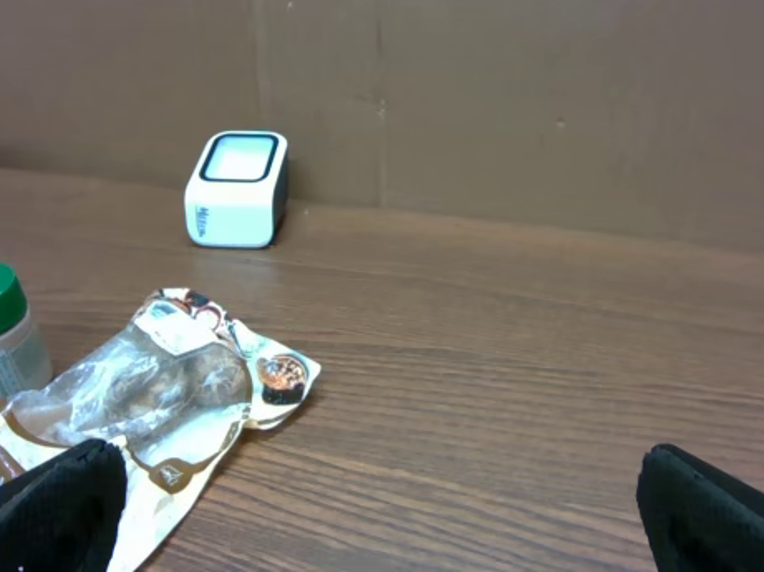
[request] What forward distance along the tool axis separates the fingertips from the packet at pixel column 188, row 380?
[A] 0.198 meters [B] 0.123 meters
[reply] A
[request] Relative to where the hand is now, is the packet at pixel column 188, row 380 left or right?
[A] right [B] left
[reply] B
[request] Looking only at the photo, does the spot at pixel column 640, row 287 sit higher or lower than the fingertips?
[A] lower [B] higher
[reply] B
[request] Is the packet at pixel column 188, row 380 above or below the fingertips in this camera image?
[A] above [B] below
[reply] A
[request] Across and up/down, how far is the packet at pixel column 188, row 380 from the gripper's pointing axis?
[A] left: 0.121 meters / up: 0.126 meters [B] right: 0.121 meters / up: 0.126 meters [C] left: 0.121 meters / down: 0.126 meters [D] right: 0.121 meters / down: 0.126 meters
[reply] C
